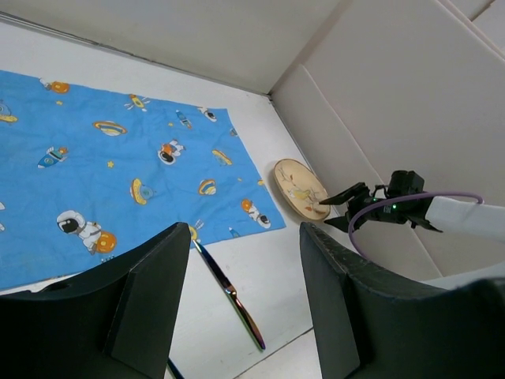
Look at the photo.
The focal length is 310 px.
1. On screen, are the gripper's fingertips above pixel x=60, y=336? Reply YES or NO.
YES.
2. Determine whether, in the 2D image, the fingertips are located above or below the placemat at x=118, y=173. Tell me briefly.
In the 2D image, the fingertips are below the placemat at x=118, y=173.
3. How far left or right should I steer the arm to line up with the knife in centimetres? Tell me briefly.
3.6 centimetres to the left, more or less.
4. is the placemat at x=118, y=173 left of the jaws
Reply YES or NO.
YES
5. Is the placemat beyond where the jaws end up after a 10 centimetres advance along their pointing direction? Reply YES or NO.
YES
